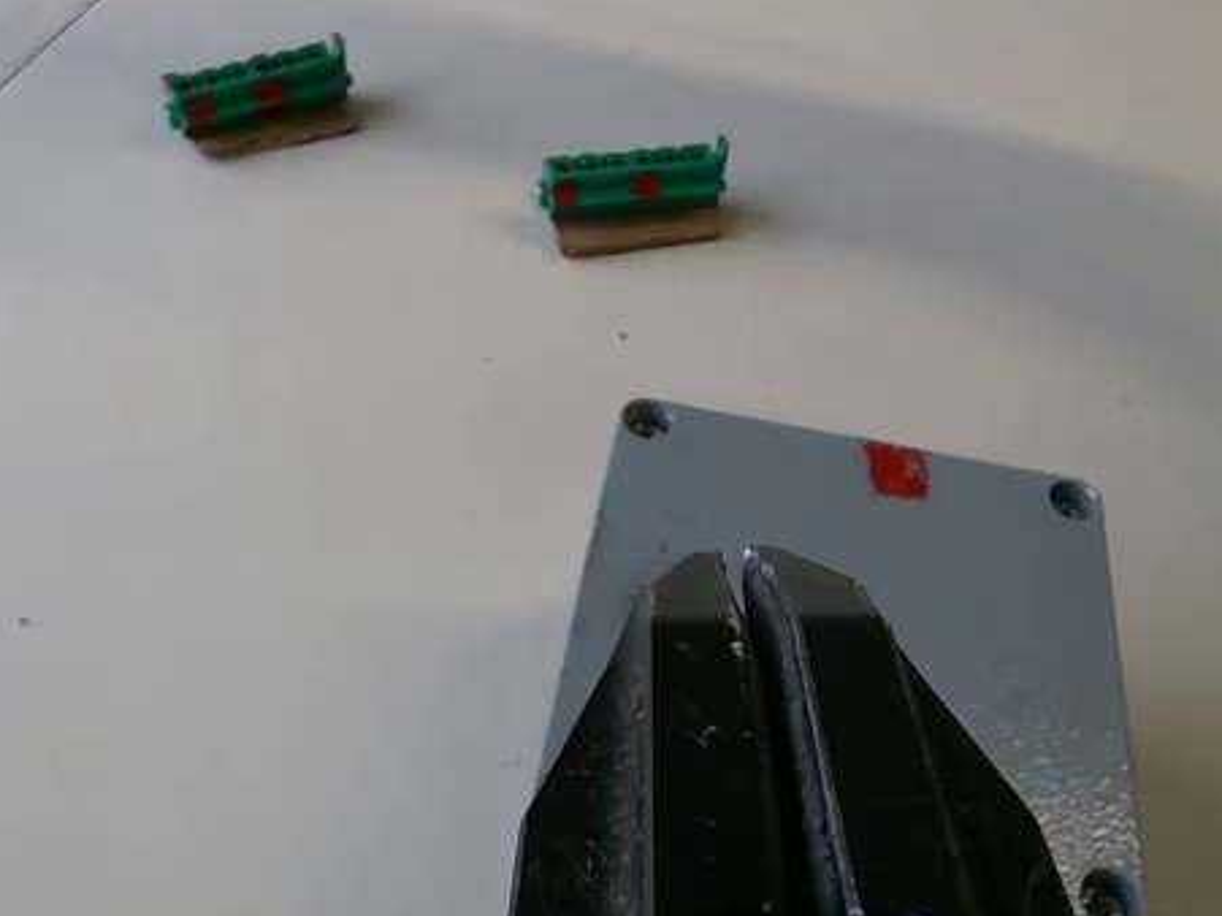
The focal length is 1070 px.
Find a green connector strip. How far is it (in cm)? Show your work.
Position in the image: (589, 185)
Endpoints: (541, 193), (724, 170)
Apparent size = sqrt((724 - 541)^2 + (193 - 170)^2) = 184 px
Physical size: about 4.7 cm
Distance from the camera = focal length * physical size / apparent size = 1070 * 4.7 / 184 = 27.3 cm
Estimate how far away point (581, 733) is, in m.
0.071
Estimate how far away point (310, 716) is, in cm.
19.0
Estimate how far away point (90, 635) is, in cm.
19.5
